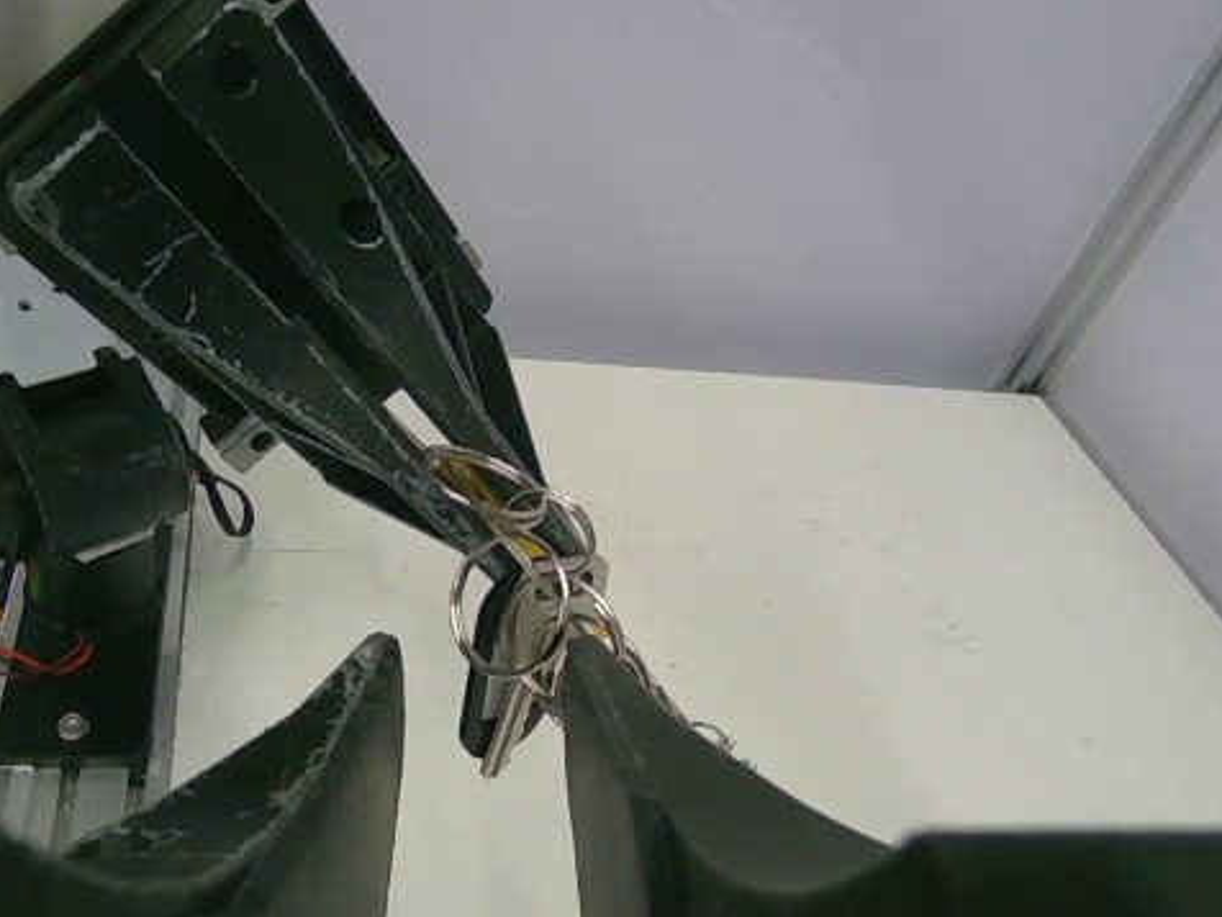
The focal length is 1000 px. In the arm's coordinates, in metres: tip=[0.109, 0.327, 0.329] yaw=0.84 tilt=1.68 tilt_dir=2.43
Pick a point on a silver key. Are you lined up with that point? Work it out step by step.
Silver key: pixel (514, 689)
Where the gripper would land if lowered vertically: below the picture
Gap right in the picture ≈ 0.010 m
Gap up in the picture ≈ 0.021 m
Picture right, in the arm's axes = (cos(yaw), sin(yaw)) = (cos(0.84), sin(0.84)) = (0.667, 0.745)
Picture up, in the arm's axes = (-sin(yaw), cos(yaw)) = (-0.745, 0.667)
Move = gap right · picture right + gap up · picture up = 0.010 · (0.667, 0.745) + 0.021 · (-0.745, 0.667) = (-0.009, 0.021) m
New position = tip + move = (0.109, 0.327) + (-0.009, 0.021) = (0.100, 0.348) m
Length of the move = √((-0.009)² + 0.021²) = 0.023 m
Lined up (within 0.02 m)? 0.023 ≥ 0.02, so no
